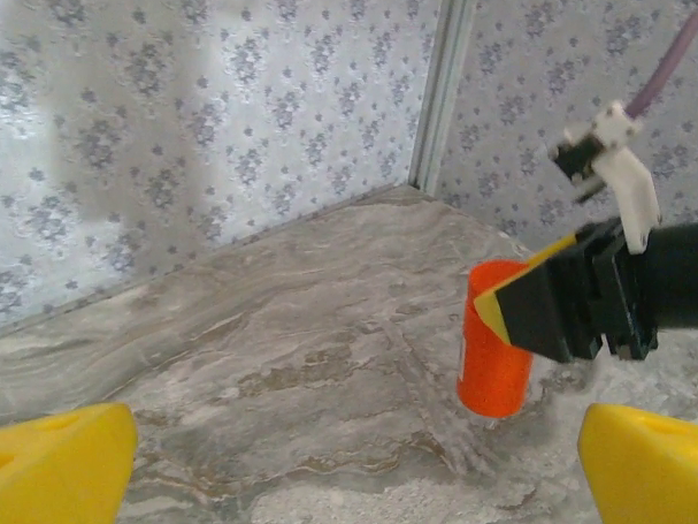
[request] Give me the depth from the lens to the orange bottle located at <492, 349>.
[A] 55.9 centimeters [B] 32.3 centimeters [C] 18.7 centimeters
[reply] [B]
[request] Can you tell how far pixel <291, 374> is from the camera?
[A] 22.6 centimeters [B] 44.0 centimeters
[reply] [B]
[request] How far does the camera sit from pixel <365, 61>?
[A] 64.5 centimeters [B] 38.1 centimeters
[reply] [A]
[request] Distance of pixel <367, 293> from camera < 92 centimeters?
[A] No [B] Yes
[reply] [B]
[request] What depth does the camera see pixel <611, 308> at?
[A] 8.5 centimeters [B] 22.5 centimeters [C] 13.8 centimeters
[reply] [B]
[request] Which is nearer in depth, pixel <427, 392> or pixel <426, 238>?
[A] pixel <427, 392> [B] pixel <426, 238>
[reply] [A]
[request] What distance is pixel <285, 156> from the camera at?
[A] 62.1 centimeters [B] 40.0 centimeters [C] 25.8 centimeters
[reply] [A]
